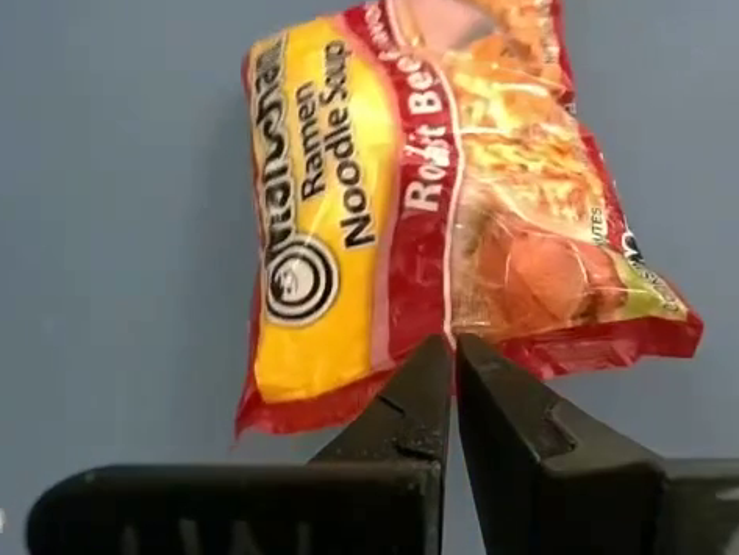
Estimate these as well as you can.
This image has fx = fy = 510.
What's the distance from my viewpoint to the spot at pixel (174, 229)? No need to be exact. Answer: 20 cm.
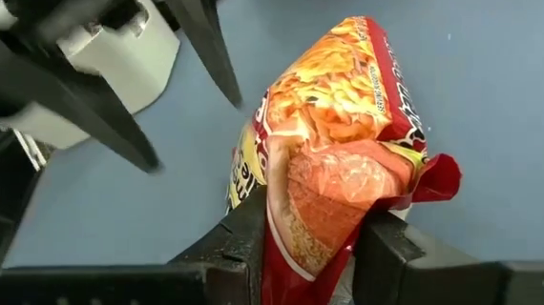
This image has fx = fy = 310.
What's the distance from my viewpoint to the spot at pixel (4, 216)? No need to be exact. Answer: 35 cm.
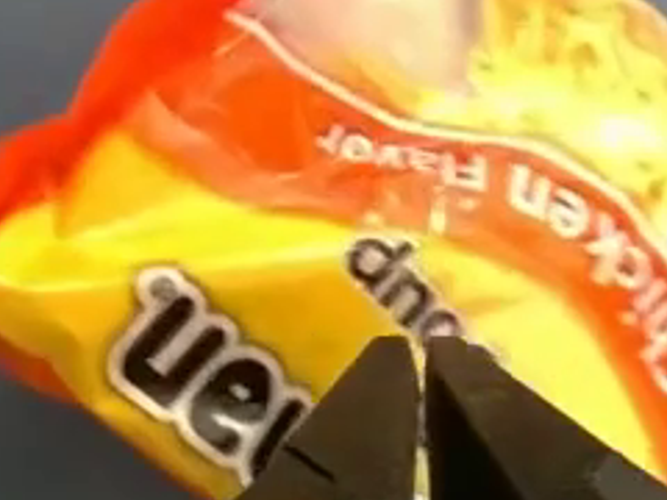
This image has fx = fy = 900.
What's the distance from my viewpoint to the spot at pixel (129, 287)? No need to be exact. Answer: 11 cm.
